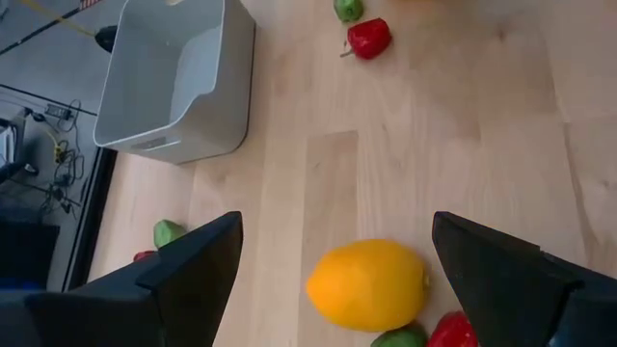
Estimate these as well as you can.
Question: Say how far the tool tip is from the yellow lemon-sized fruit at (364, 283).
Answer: approx. 8.3cm

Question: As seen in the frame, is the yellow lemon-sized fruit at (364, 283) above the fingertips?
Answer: no

